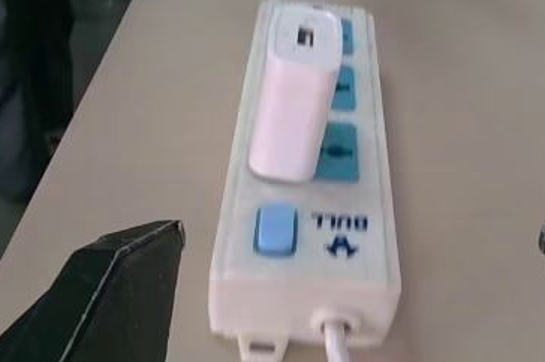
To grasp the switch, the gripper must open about 1.3 cm.
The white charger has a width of 2.1 cm.
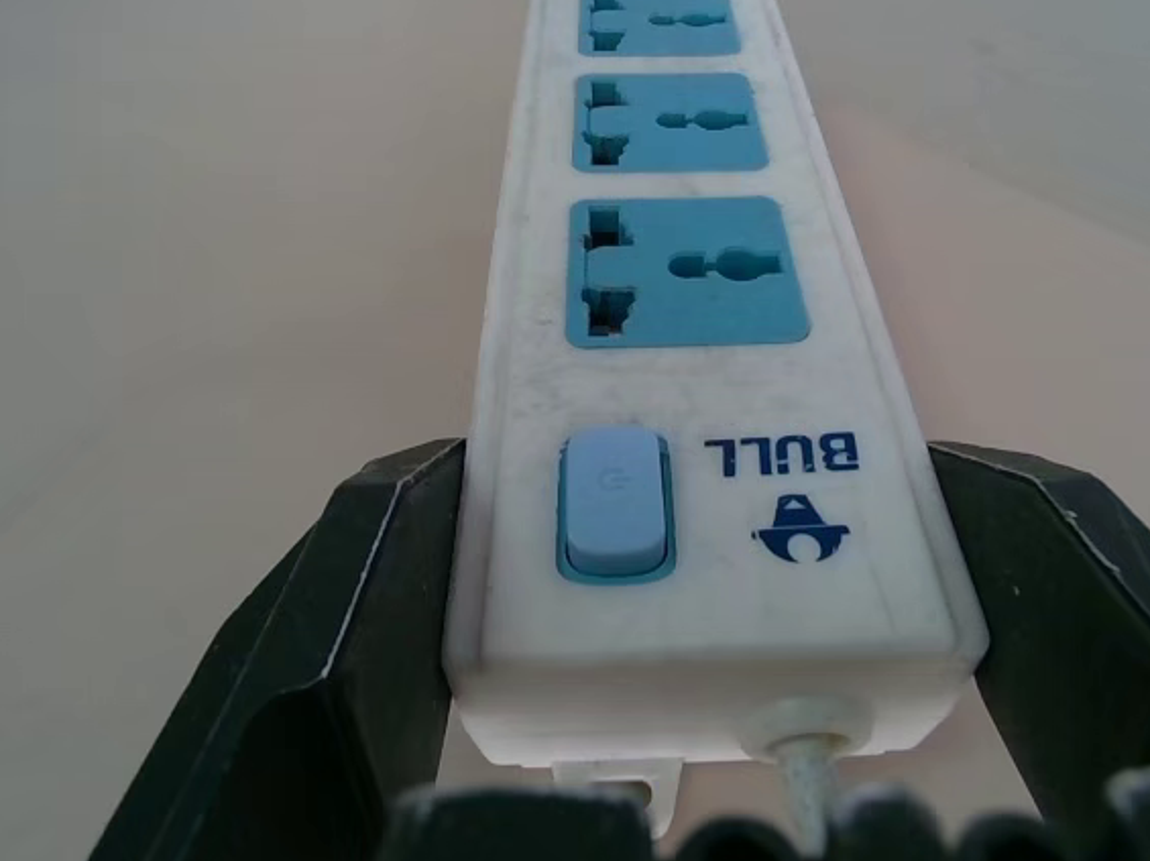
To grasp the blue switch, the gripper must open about 1.2 cm.
